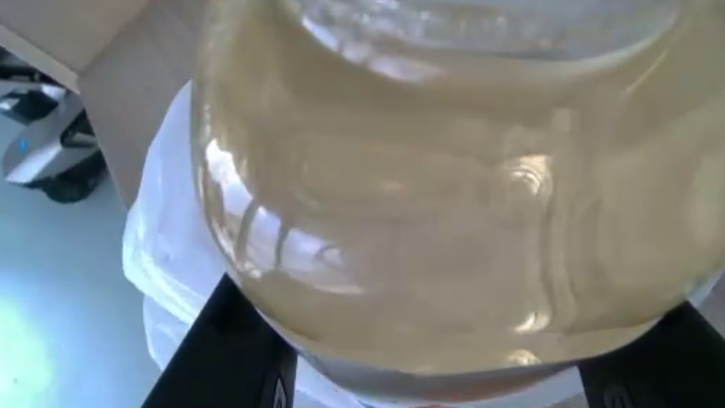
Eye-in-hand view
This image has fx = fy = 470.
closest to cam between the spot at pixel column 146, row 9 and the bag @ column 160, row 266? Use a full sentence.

Of the spot at pixel column 146, row 9 and the bag @ column 160, row 266, the one in front from the camera's view is the bag @ column 160, row 266.

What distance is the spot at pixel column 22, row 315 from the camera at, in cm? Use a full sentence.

The spot at pixel column 22, row 315 sits 145.2 cm from the camera.

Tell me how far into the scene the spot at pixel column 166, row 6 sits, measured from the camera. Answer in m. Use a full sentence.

The distance between the lens and the spot at pixel column 166, row 6 is 0.504 m.

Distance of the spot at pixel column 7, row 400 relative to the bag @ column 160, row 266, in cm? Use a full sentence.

Taking depth into account, the bag @ column 160, row 266 and the spot at pixel column 7, row 400 are 154.4 cm apart.

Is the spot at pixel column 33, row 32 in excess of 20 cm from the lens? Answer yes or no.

Yes.

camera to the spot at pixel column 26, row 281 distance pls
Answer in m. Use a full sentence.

The spot at pixel column 26, row 281 has a depth from the camera of 1.516 m.

